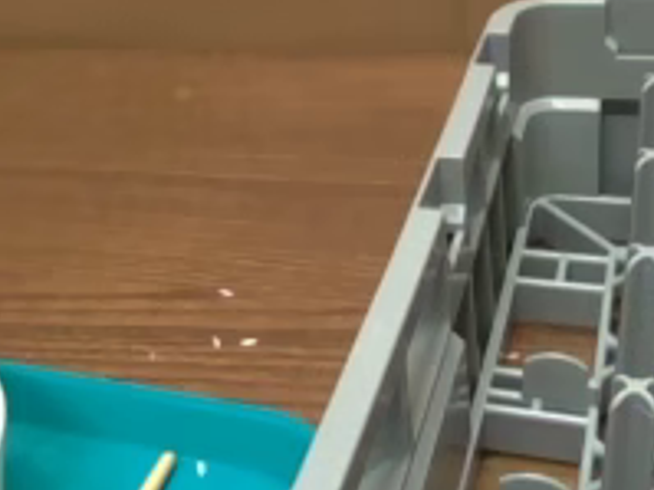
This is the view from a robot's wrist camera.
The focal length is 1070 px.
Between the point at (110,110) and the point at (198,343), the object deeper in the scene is the point at (110,110).
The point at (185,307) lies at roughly 43.7 cm from the camera.
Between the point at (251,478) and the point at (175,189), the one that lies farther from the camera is the point at (175,189).
